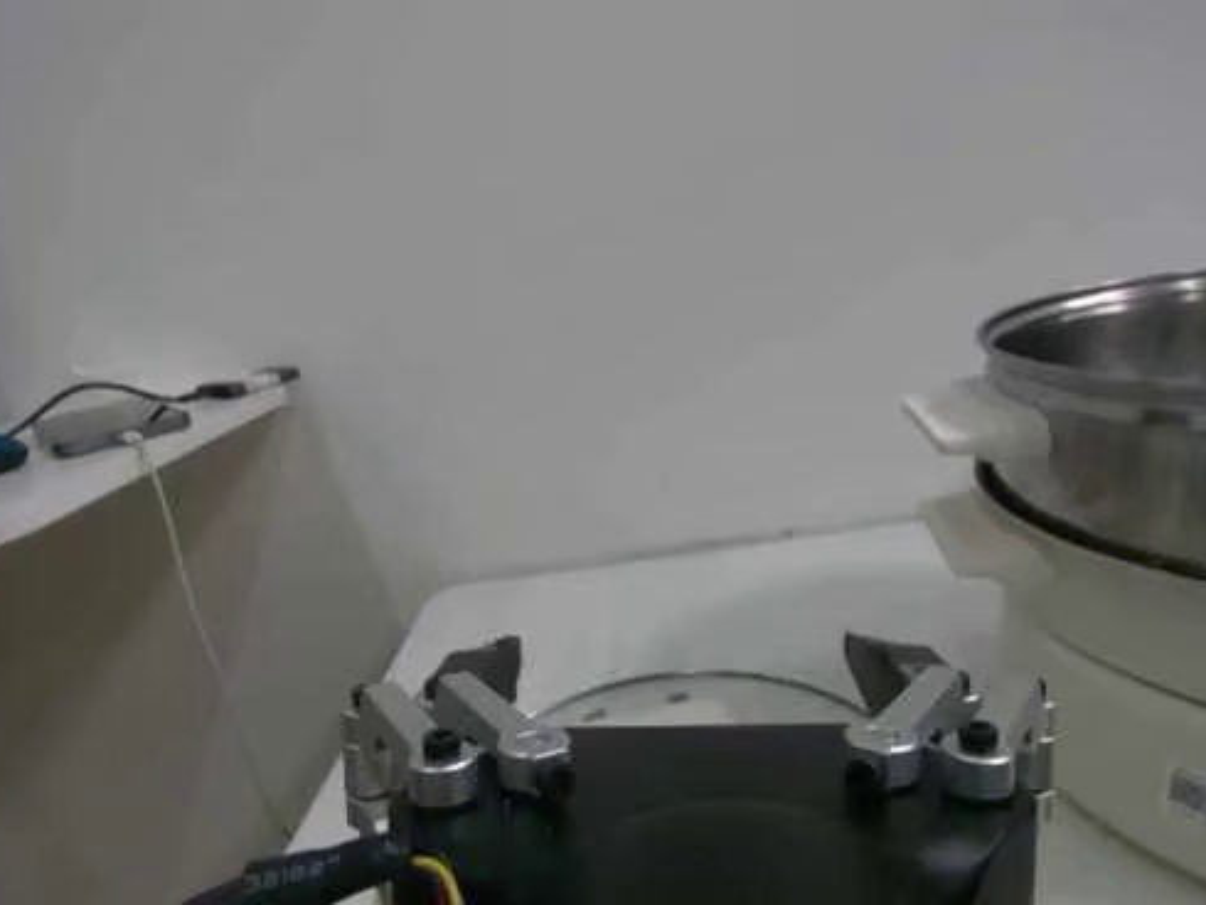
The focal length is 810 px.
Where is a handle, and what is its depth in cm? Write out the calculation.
Location: (983, 426)
Endpoints: (919, 427), (1036, 412)
Apparent size = √((1036 − 919)² + (427 − 412)²) = 118 px
Actual size ≈ 4.9 cm
Depth = focal length × actual size / apparent size = 810 × 4.9 / 118 = 33.6 cm
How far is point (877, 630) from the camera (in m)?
0.57
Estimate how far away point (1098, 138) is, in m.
0.64
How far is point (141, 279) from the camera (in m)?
0.70
